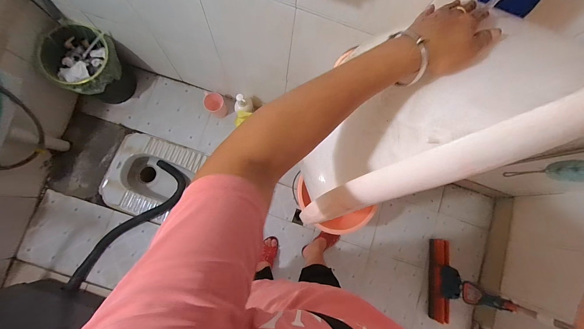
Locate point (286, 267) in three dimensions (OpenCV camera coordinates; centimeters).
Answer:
(-2.7, 50.4, 120.9)

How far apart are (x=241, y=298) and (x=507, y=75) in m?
0.336

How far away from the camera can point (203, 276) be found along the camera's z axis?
14.1 centimetres

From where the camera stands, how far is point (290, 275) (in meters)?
1.200

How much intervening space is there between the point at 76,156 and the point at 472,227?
195.2 cm

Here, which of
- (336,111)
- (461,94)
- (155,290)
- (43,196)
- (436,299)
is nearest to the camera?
(155,290)

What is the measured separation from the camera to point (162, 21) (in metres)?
0.814

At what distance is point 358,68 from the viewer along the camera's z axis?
0.247 meters

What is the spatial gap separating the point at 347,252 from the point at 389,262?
0.226m

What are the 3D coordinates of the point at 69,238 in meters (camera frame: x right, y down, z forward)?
(-0.995, 0.332, 1.101)

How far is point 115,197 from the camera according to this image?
1.086 m

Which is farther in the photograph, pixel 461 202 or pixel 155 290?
pixel 461 202

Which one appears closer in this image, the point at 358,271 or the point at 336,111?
the point at 336,111

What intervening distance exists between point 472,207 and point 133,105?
1.794 metres

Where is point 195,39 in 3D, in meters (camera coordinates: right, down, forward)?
(-0.337, -0.437, 0.865)

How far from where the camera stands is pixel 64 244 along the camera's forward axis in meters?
1.089

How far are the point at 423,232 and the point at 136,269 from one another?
142.0 cm

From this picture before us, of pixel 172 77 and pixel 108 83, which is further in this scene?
pixel 172 77

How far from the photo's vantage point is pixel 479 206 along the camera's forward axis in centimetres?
133.6

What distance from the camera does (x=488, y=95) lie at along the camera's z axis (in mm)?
258

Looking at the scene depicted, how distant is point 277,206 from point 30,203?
982mm

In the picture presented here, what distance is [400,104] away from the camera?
0.981 feet

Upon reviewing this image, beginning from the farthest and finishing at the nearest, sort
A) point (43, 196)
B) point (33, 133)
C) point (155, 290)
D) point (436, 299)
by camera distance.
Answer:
point (436, 299)
point (43, 196)
point (33, 133)
point (155, 290)
